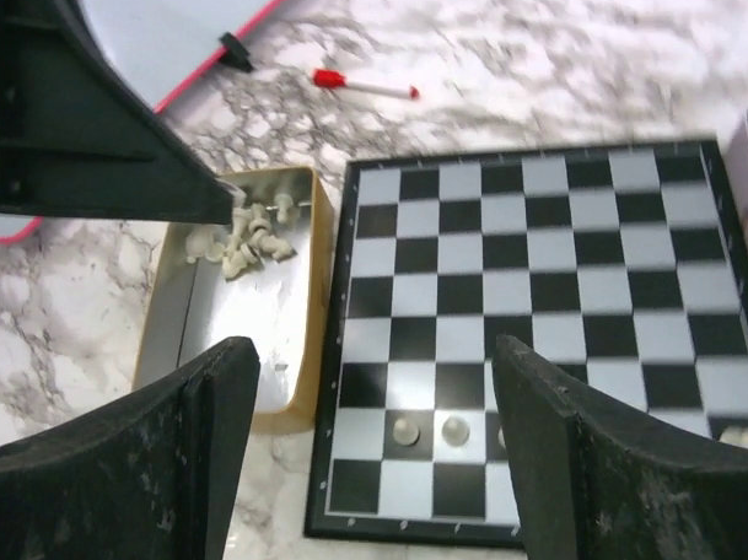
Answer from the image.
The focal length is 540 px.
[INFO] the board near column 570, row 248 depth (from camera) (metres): 0.368
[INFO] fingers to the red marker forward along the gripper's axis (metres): 0.384
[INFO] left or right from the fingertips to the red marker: left
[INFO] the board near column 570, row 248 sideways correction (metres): right by 0.129
